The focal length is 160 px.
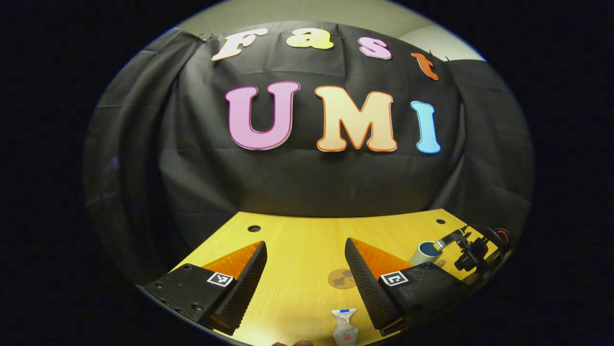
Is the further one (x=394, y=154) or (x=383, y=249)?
(x=394, y=154)

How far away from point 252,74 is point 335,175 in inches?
24.24

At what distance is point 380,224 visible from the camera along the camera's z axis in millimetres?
544

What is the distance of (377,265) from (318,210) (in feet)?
1.799

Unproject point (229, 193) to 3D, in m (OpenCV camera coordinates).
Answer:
(-0.342, 0.090, 0.608)

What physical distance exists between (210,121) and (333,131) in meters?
0.513

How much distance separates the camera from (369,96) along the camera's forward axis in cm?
51.2

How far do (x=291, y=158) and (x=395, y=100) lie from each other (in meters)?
0.538

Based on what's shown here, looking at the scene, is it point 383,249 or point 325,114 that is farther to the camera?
point 325,114

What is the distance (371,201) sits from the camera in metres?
0.613

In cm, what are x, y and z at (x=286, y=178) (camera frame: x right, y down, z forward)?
(-8.1, 1.0, 58.9)

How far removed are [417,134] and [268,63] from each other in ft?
2.495

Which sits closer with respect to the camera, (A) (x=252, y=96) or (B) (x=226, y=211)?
(A) (x=252, y=96)

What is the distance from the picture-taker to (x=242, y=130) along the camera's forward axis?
533 millimetres

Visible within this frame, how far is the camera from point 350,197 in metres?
0.612

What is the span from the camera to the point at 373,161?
57.1cm

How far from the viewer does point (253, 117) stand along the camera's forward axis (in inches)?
20.69

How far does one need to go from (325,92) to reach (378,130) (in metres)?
0.267

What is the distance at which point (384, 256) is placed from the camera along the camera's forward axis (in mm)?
98

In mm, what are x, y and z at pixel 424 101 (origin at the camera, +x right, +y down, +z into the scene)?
(581, -415, 503)

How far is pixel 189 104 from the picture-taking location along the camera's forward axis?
1.621 ft
